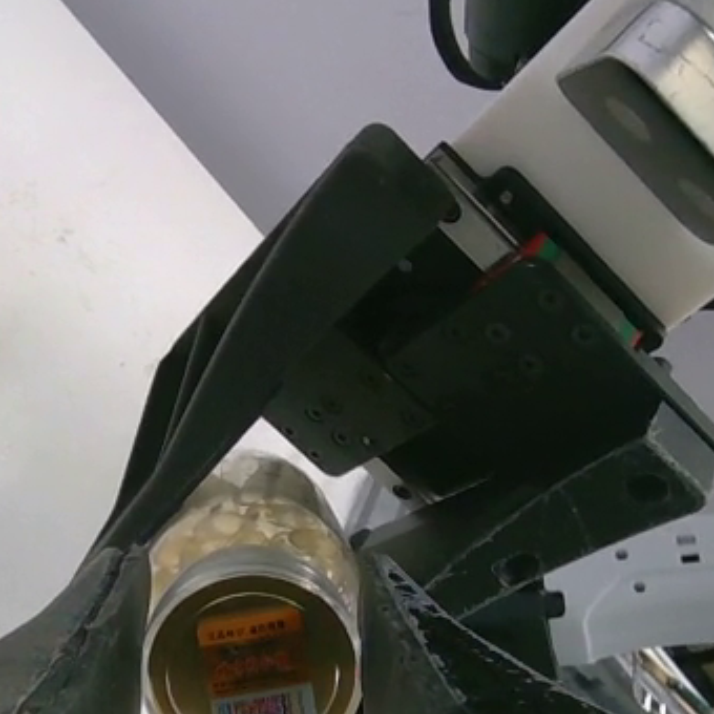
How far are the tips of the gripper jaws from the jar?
About 0.6 inches
